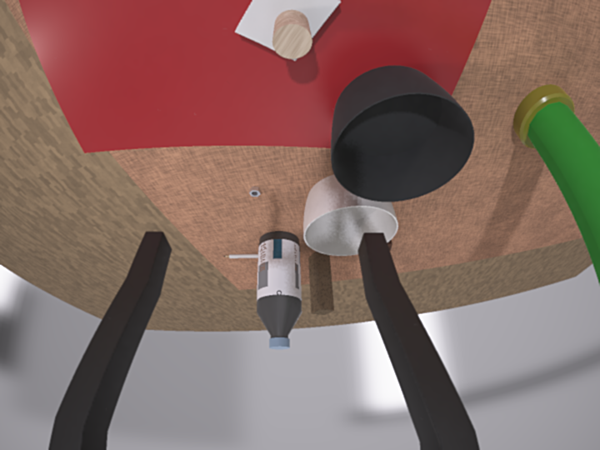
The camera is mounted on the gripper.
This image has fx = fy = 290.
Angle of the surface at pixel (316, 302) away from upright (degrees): 1
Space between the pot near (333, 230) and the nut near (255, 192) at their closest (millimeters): 60
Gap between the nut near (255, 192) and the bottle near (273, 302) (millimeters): 98
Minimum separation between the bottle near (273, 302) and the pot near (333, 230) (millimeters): 56
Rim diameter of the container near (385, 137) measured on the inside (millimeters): 133
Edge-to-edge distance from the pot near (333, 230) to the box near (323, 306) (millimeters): 94
